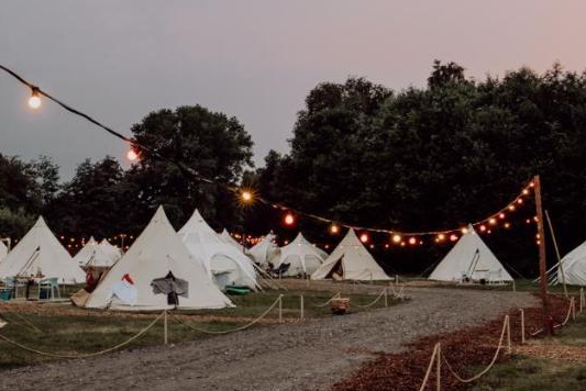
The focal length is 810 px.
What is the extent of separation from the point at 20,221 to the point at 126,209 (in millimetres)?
8933

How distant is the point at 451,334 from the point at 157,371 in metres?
8.32

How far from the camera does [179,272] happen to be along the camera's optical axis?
25429 mm

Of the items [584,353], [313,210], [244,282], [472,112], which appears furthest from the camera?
[313,210]

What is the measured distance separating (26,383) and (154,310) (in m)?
12.0

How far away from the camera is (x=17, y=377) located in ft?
43.6

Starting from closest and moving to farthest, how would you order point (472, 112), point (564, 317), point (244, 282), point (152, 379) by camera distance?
point (152, 379) → point (564, 317) → point (244, 282) → point (472, 112)

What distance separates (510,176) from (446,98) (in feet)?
22.1

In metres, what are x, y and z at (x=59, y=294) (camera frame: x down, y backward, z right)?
(3.72, -30.44, -8.82)

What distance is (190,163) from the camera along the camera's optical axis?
68.3 metres

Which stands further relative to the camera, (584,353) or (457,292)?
(457,292)

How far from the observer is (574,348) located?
1722 centimetres

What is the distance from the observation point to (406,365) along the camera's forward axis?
47.6 feet

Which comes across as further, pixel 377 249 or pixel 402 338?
pixel 377 249

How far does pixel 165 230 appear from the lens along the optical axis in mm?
25453

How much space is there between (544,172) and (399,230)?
1030 cm

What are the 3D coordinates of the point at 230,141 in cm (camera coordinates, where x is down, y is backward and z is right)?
(-496, -7248, -573)

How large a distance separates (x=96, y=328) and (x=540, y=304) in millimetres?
15879

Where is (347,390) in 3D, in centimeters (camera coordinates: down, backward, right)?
(276, -1203, 76)

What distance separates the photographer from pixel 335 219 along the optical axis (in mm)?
55002

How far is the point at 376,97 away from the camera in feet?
228

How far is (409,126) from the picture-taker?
52153 millimetres

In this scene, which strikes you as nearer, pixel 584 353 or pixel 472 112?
pixel 584 353
